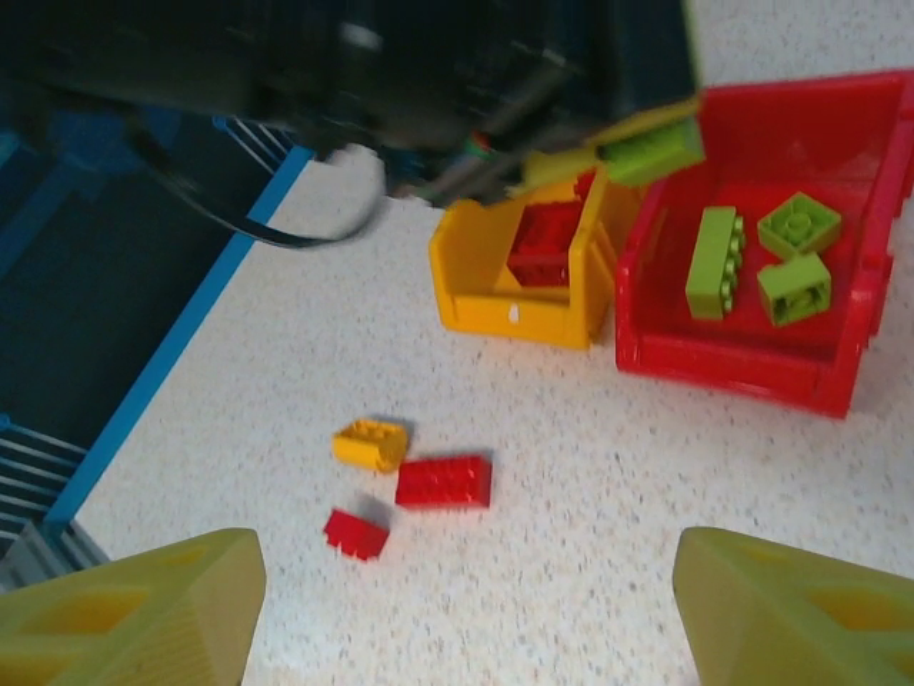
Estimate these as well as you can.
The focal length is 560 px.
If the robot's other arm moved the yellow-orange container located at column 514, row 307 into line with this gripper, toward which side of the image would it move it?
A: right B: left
B
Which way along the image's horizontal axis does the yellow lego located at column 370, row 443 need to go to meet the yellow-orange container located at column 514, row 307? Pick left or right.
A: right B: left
A
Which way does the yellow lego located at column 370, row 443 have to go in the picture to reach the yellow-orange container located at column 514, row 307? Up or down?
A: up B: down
A
